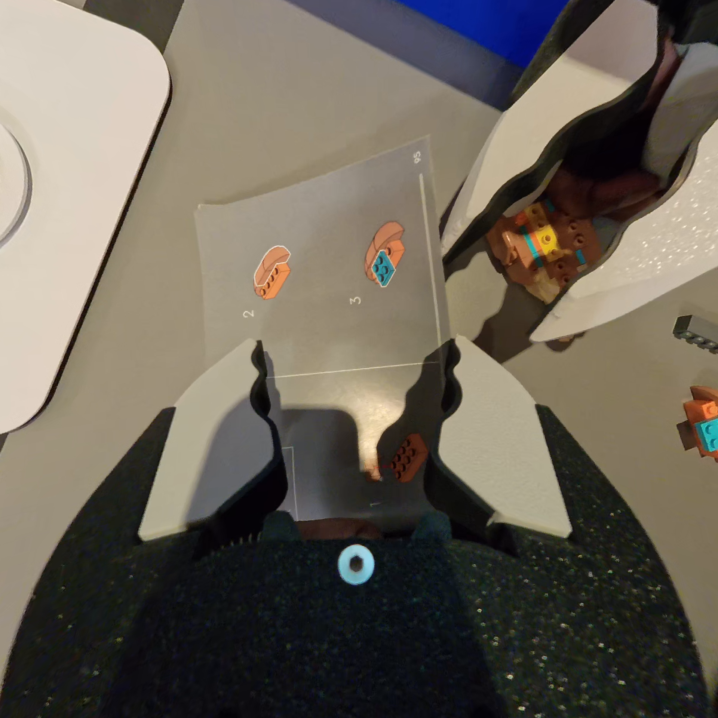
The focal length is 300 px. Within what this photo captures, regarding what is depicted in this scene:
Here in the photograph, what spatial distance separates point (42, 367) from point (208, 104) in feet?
0.544

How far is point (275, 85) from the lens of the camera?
171 millimetres

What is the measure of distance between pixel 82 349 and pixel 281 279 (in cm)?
11.1

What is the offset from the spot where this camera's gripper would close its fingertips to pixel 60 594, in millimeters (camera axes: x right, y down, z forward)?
(-48, 48, -95)

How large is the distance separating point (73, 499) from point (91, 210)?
5.94 inches

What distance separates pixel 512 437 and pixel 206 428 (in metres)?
0.080

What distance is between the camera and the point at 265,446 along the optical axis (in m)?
0.075

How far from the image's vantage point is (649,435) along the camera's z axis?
17.8 cm

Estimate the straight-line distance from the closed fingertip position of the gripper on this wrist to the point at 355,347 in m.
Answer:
0.012

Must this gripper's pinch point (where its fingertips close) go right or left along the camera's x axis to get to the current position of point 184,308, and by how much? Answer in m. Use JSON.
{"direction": "left", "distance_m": 0.094}

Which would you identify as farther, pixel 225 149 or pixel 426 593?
pixel 225 149

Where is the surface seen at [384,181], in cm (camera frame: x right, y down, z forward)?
(1.4, -9.8, 16.6)

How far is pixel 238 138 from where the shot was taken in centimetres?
16.9

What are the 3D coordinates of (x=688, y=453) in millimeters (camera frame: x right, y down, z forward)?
(196, 56, 179)

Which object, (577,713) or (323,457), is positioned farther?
(323,457)

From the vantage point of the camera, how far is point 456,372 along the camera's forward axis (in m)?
0.101

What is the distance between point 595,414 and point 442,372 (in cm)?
10.3

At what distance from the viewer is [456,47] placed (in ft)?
0.588

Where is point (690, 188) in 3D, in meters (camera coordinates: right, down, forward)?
(0.093, -0.048, 0.085)

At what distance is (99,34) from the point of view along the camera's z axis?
162mm

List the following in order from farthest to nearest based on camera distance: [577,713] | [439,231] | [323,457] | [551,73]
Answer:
[439,231]
[323,457]
[551,73]
[577,713]

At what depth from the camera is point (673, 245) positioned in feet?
0.284

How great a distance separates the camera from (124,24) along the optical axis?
0.546ft

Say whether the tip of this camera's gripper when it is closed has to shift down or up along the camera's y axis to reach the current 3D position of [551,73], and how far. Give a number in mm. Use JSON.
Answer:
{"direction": "up", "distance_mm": 87}

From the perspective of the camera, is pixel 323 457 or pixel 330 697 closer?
pixel 330 697

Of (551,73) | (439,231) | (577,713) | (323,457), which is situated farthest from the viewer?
(439,231)

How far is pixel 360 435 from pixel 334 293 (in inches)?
2.95
